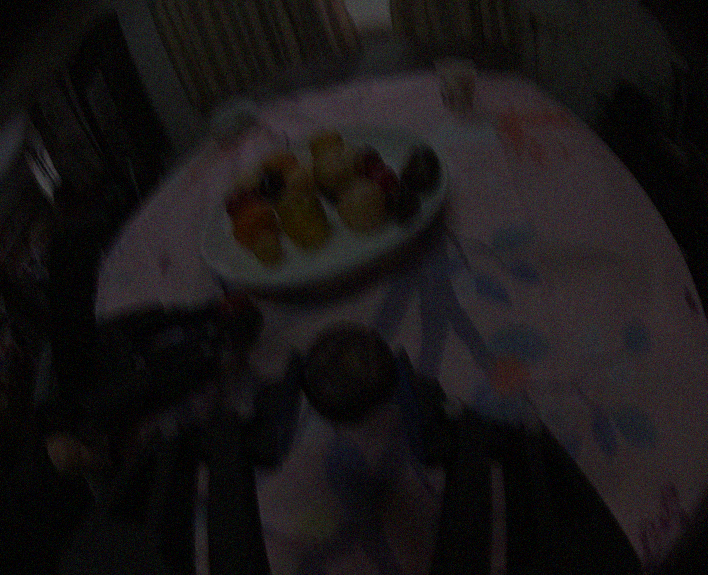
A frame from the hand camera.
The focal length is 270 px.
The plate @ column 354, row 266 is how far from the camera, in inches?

About 6.8 inches.

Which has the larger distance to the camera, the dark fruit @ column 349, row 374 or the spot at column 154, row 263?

The spot at column 154, row 263, it's more distant.

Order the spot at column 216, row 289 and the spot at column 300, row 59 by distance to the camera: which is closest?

That's the spot at column 216, row 289.

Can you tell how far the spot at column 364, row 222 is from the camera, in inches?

About 8.4 inches from the camera.

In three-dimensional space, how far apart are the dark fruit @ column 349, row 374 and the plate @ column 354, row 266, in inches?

Straight line: 3.3 inches.

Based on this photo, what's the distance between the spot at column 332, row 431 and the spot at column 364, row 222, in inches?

Just about 6.1 inches.

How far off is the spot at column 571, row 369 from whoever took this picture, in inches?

Its depth is about 4.7 inches.

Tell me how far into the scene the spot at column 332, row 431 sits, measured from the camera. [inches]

The camera is 5.7 inches from the spot at column 332, row 431.

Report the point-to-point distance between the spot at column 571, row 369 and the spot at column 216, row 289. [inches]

My estimate is 11.4 inches.

